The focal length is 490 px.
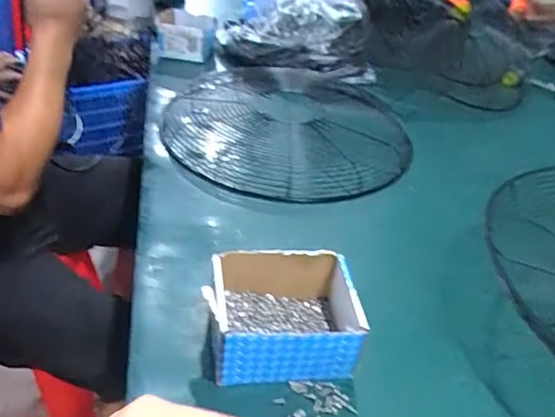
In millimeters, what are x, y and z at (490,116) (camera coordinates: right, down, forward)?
(406, -176, 942)

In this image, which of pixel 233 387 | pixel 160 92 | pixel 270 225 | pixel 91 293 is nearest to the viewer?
pixel 233 387

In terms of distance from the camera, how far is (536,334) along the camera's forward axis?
51.9 cm

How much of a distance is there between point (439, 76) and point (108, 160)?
71.1 cm

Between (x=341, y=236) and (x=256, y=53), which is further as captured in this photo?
(x=256, y=53)

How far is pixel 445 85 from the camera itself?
994mm

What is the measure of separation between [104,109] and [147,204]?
3.633 feet

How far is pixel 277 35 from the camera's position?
103.0 centimetres

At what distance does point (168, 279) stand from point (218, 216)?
0.125 m

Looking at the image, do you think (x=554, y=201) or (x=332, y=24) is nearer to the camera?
(x=554, y=201)

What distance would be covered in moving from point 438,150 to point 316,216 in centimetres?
27.2

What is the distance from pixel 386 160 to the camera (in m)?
0.763

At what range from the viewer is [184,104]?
2.824 ft

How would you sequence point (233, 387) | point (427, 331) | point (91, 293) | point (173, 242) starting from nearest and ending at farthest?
1. point (233, 387)
2. point (427, 331)
3. point (173, 242)
4. point (91, 293)

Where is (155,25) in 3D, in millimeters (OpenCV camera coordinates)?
(-255, -383, 1034)

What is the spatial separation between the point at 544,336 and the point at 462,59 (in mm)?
650

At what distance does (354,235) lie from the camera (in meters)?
0.659

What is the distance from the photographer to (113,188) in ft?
3.429

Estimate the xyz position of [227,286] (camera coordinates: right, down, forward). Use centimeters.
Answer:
(-5.3, 8.2, 52.4)

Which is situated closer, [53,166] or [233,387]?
[233,387]

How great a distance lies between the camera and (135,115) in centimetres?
170.0

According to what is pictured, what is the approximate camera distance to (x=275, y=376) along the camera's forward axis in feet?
1.484

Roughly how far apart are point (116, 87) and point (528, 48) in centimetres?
117.1
